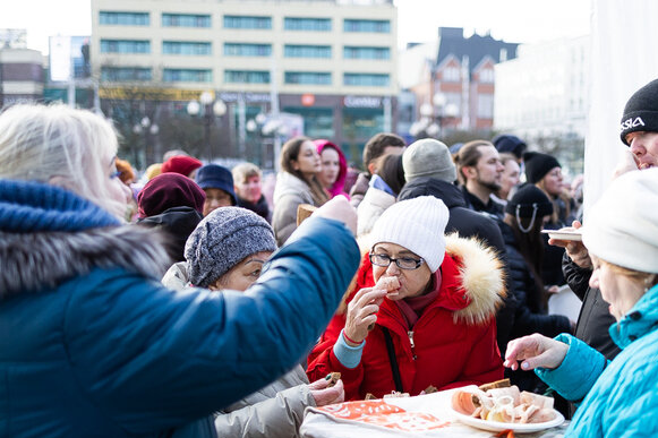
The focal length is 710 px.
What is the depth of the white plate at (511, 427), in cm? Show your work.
Edge pixels: (456, 421), (565, 420)
True size ≈ 28.7 cm
Size in pixels = √((565 − 456)² + (421 − 420)²) = 109 px
Depth = focal length × true size ÷ size in pixels = 710 × 28.7 ÷ 109 = 186.9 cm
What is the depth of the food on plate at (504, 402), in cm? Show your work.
Edge pixels: (452, 401), (553, 407)
True size ≈ 29.0 cm
Size in pixels = √((553 − 452)² + (407 − 401)²) = 101 px
Depth = focal length × true size ÷ size in pixels = 710 × 29.0 ÷ 101 = 203.9 cm
